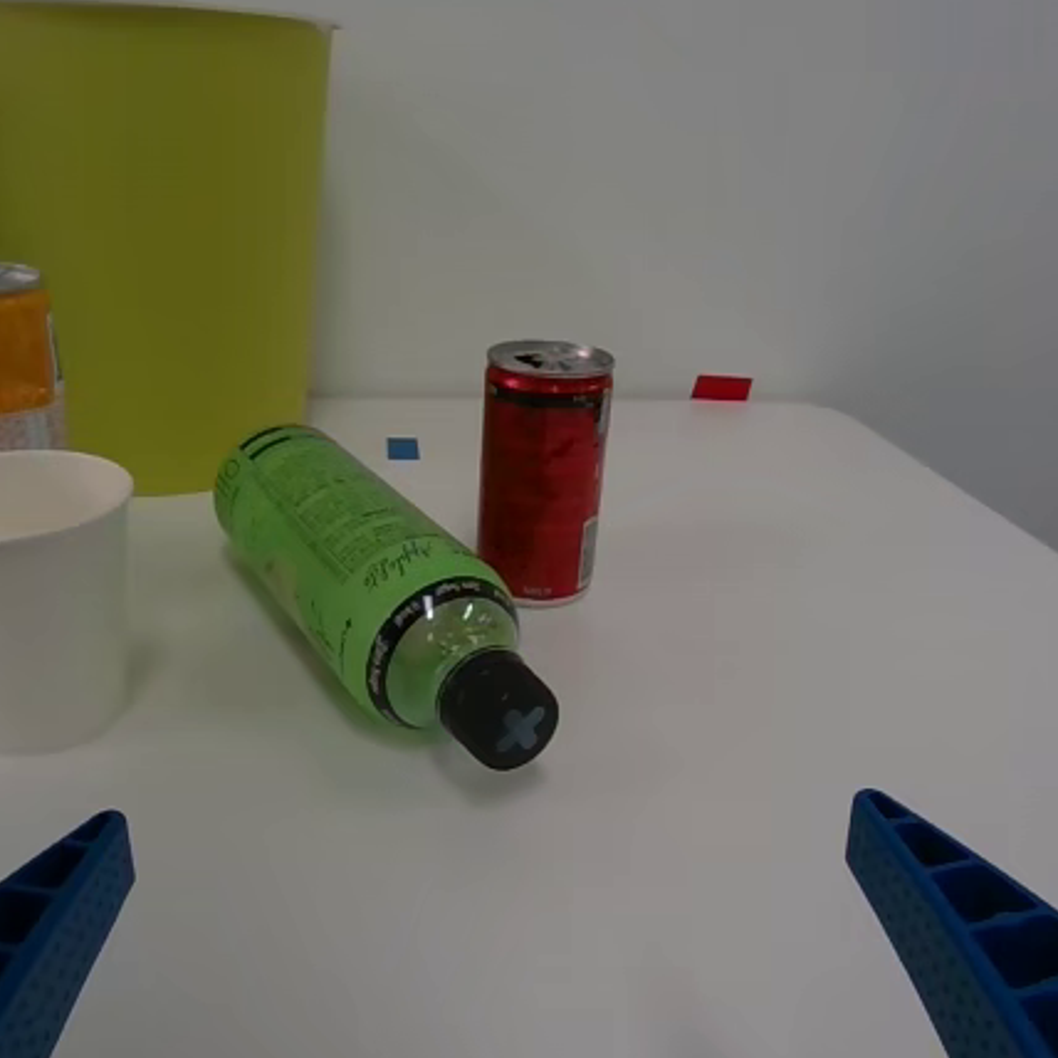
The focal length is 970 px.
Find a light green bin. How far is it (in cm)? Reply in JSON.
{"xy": [134, 226], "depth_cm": 43.9}
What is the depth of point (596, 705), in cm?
35.7
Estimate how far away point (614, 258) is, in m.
0.665
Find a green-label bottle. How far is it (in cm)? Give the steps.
Position in the image: (359, 584)
Edges: (319, 657), (461, 542)
Apparent size = sqrt((461 - 319)^2 + (657 - 542)^2) = 183 px
Actual size ≈ 6.4 cm
Distance from the camera = focal length * actual size / apparent size = 970 * 6.4 / 183 = 33.9 cm
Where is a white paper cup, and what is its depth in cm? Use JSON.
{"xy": [21, 589], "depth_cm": 27.8}
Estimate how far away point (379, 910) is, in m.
0.262
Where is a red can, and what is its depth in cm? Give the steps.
Position in the image: (545, 465)
Edges: (537, 605), (551, 343)
Apparent size = sqrt((551 - 537)^2 + (605 - 343)^2) = 262 px
Actual size ≈ 11.1 cm
Distance from the camera = focal length * actual size / apparent size = 970 * 11.1 / 262 = 41.1 cm
